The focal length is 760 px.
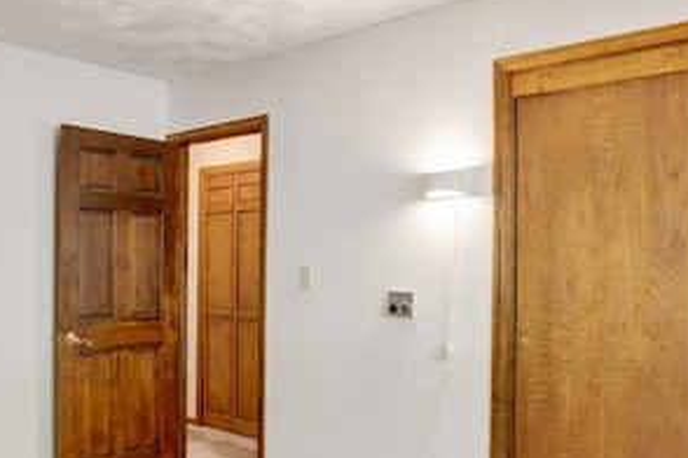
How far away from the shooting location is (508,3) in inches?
124

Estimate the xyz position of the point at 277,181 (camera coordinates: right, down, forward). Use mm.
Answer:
(-358, -253, 4071)

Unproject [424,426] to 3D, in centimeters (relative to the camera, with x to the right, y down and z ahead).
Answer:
(36, 88, 334)

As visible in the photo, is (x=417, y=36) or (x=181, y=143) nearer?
(x=417, y=36)

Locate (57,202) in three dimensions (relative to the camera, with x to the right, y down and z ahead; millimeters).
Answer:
(-1530, -139, 4043)

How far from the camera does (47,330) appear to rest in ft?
13.4

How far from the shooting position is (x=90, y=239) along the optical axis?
4.16 metres

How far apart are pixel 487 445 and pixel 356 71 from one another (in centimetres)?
185

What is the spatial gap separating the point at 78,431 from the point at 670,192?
124 inches

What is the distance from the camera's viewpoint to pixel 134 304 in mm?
4364

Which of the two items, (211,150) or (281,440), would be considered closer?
(281,440)

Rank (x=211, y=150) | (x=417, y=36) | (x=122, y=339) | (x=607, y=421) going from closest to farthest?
(x=607, y=421) → (x=417, y=36) → (x=122, y=339) → (x=211, y=150)

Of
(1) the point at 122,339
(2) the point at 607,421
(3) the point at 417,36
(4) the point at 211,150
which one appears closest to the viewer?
(2) the point at 607,421

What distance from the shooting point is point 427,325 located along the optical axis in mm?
3355

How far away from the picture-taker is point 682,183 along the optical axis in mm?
2736

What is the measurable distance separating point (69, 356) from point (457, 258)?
2.16 m

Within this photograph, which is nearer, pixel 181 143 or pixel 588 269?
pixel 588 269

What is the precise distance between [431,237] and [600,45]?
1.04 m

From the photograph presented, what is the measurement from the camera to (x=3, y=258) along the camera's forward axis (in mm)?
3919

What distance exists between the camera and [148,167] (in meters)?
4.47

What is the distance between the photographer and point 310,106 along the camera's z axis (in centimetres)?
393

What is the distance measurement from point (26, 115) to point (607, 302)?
3.05m

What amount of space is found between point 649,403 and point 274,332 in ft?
6.44
